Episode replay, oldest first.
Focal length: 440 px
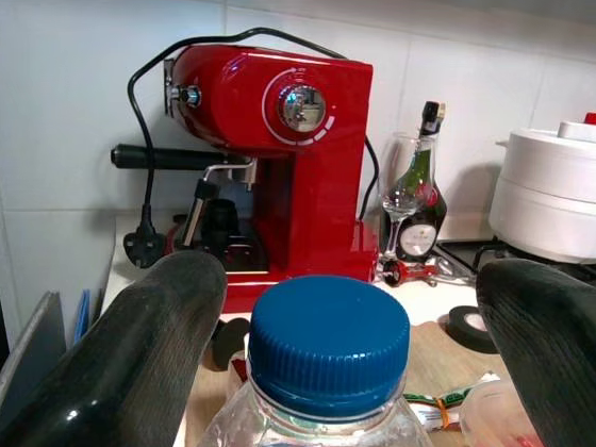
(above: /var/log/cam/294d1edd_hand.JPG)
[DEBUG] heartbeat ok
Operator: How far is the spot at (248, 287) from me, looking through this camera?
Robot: 48cm.
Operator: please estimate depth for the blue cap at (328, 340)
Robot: 7cm.
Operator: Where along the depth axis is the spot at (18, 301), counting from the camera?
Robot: 62cm.
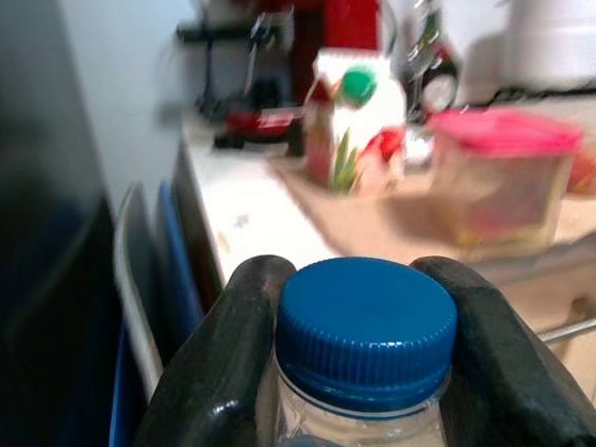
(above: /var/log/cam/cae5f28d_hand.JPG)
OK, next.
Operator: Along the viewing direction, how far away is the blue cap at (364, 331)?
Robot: 6cm.
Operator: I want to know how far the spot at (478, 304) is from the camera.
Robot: 7cm.
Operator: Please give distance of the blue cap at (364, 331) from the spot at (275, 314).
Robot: 2cm.
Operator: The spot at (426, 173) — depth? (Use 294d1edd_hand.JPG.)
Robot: 64cm.
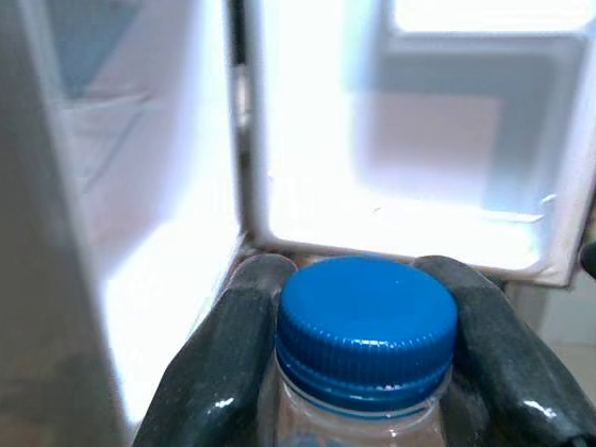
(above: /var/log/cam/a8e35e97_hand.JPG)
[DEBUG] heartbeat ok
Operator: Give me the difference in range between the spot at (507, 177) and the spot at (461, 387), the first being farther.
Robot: 41cm.
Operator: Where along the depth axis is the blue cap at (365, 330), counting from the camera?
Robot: 6cm.
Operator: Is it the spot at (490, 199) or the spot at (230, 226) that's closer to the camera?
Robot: The spot at (490, 199).
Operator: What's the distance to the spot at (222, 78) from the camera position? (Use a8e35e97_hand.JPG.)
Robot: 54cm.
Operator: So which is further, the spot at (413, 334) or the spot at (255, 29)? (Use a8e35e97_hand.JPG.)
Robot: The spot at (255, 29).
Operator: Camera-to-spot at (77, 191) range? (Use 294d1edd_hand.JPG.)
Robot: 60cm.
